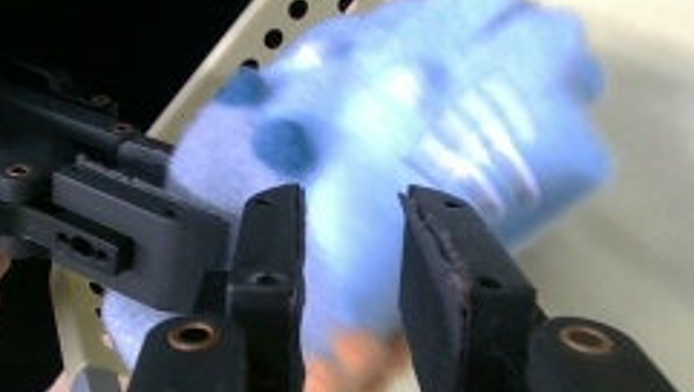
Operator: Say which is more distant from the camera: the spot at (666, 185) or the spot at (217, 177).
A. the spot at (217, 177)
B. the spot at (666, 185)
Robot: B. the spot at (666, 185)
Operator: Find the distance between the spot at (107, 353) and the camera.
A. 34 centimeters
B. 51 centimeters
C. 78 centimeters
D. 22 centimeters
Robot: D. 22 centimeters
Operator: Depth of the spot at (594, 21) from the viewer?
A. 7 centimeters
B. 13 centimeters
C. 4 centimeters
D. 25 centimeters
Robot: D. 25 centimeters
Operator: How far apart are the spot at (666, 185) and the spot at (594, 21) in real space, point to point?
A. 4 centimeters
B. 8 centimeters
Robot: B. 8 centimeters
